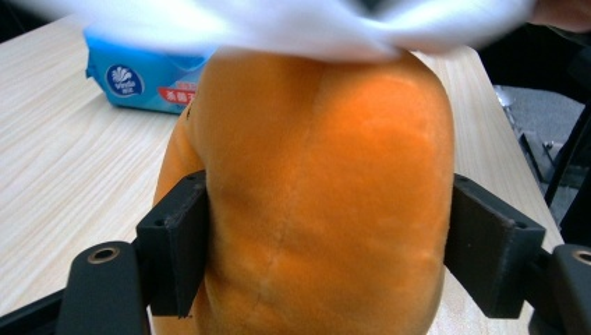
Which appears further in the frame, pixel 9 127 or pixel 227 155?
pixel 9 127

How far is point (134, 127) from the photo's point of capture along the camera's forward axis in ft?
0.854

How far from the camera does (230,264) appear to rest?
73 millimetres

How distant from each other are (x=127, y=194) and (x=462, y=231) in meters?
0.204

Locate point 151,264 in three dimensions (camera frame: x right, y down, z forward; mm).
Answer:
(-32, 21, 66)

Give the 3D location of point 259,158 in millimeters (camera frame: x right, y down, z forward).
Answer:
(-8, -2, 69)

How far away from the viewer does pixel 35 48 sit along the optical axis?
1.252 feet

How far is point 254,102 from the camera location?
2.74 inches

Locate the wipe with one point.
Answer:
(293,23)

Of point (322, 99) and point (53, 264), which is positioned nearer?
point (322, 99)

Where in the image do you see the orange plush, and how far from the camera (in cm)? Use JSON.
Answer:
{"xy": [328, 189], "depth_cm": 6.5}

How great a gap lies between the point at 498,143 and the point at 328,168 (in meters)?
0.245

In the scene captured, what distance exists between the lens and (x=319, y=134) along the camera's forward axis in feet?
0.214

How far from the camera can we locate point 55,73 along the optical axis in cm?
33.3

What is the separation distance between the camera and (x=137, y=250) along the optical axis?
6.6 centimetres

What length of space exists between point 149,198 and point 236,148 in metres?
0.159

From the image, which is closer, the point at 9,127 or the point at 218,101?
the point at 218,101

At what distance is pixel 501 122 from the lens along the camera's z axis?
27.0cm

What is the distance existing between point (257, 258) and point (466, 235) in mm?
54

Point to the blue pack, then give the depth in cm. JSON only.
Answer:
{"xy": [141, 78], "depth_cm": 24.8}
